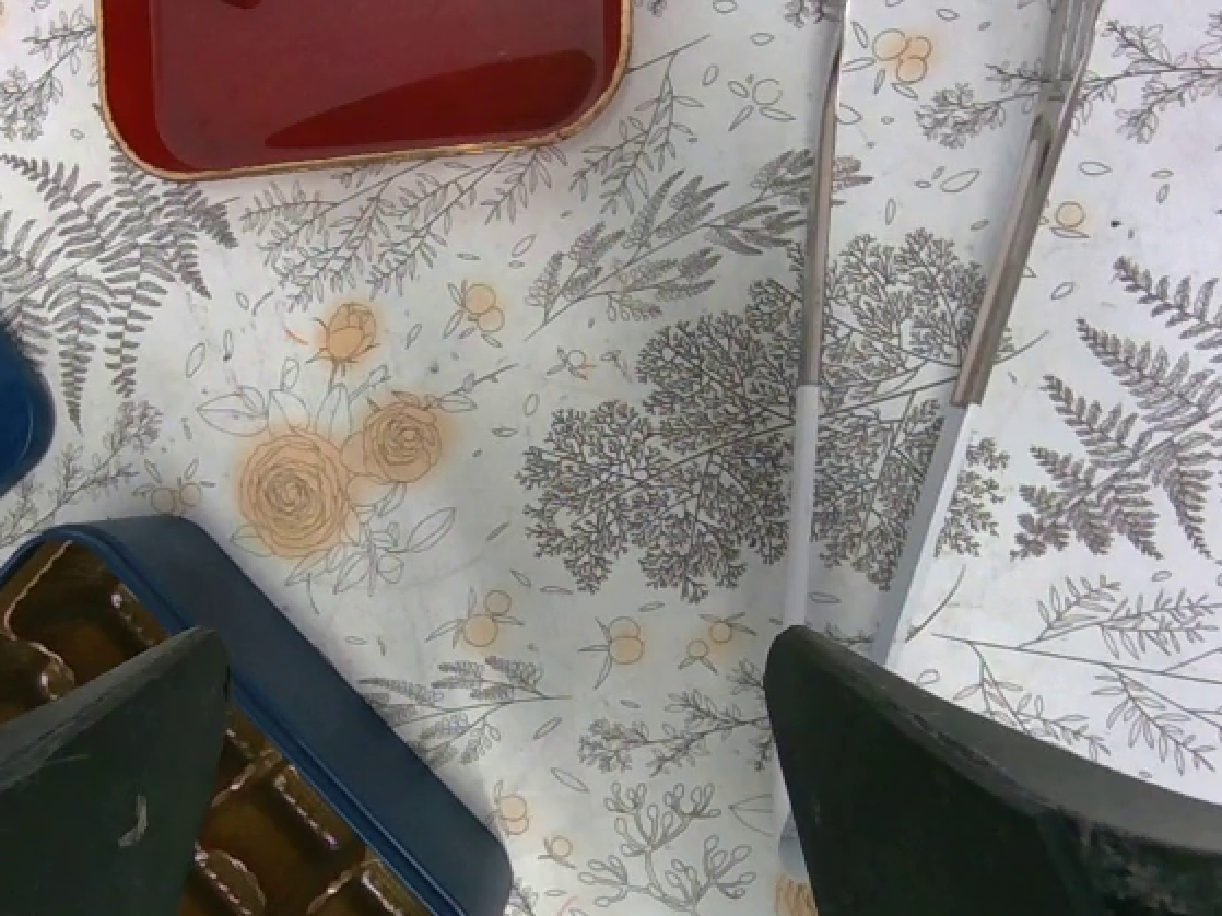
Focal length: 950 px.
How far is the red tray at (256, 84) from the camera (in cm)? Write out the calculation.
Actual size ≈ 16.3 cm
Edge pixels: (103, 88), (615, 88)
Size in pixels = 615 − 103 = 512 px
Depth = focal length × actual size / size in pixels = 950 × 16.3 / 512 = 30.2 cm
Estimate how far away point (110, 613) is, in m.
0.316
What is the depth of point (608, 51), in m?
0.279
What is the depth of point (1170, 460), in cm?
27.1
